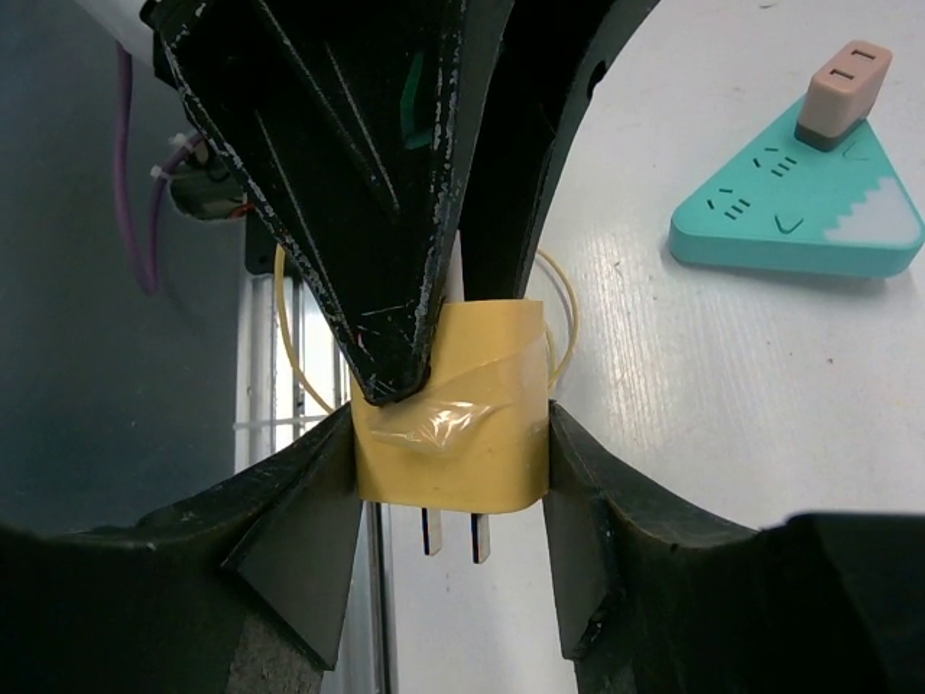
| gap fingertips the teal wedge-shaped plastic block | 11 inches. |
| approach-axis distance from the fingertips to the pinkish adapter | 9 inches. |
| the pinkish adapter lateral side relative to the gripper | Right. |
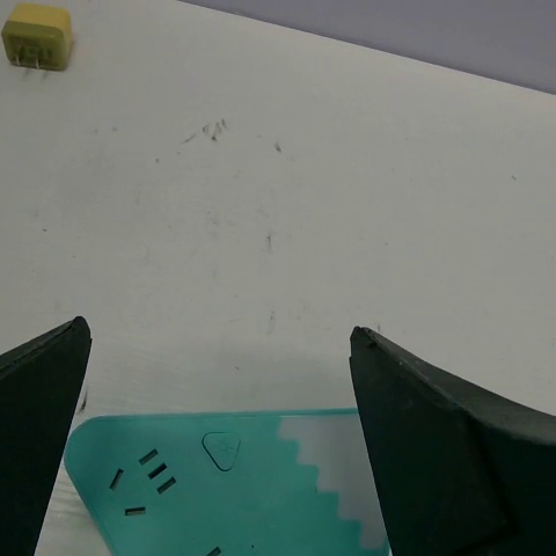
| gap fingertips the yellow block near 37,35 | 12 inches. |
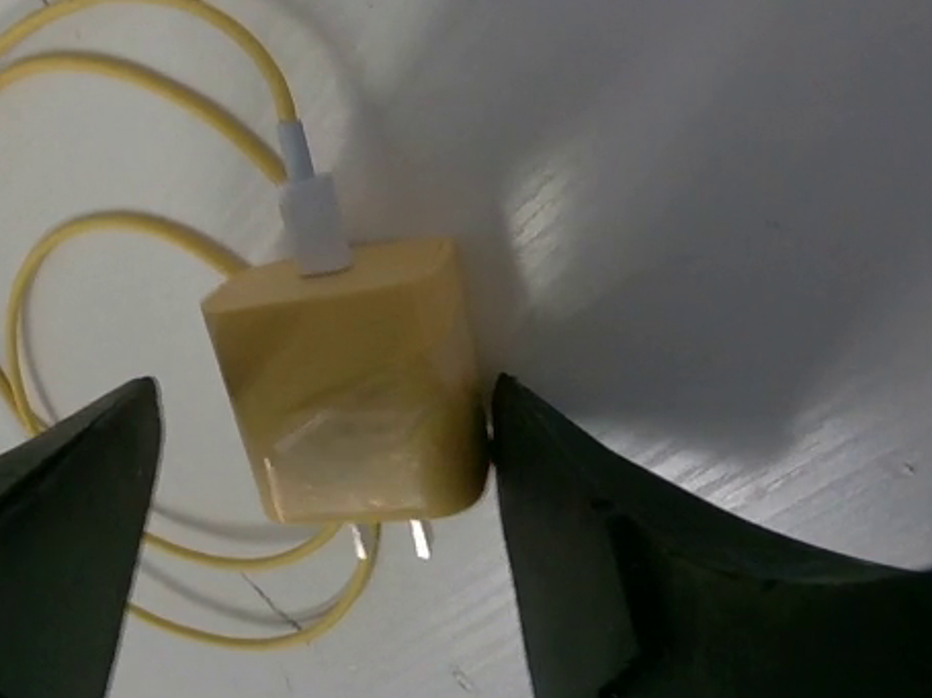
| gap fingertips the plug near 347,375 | 1 inch. |
